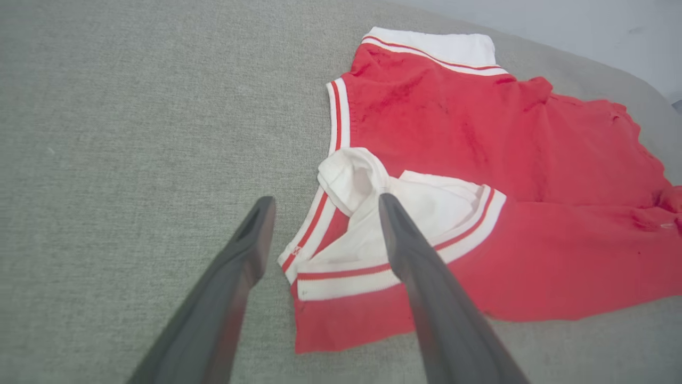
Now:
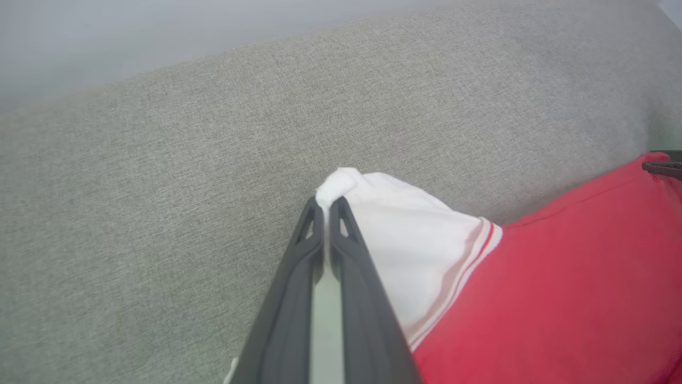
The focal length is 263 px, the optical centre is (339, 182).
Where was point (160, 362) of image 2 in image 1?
[270, 86]
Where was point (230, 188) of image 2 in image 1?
[338, 34]
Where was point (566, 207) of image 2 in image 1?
[565, 135]
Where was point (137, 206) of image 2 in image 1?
[279, 20]
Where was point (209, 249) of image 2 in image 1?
[318, 52]
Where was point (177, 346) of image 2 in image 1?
[283, 83]
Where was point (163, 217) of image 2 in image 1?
[294, 30]
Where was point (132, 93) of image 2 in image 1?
out of view
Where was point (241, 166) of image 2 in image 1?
[348, 28]
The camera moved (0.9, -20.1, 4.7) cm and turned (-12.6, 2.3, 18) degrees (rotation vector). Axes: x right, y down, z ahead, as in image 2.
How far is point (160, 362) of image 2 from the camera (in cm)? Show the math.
Match in image 1: (270, 86)
Lens distortion: too large to triangulate
Depth by eye ≈ 14.2 cm
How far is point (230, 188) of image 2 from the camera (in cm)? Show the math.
Match in image 1: (338, 34)
Lens distortion: small
Corrected for the turn = (338, 34) rotated by (12.6, -2.3, -18) degrees = (263, -43)
Shift in y = -43 - 188 = -231 px
Pixels from centre = -43 - 182 = -225 px
Depth = (focal length · move down - pixels from centre · move ahead) / shift = (263 · (-20.1) - (-225) · 4.7) / (-231) = (-5286.3 - (-1057.5)) / (-231) = -4228.8 / (-231) = 18.3 cm
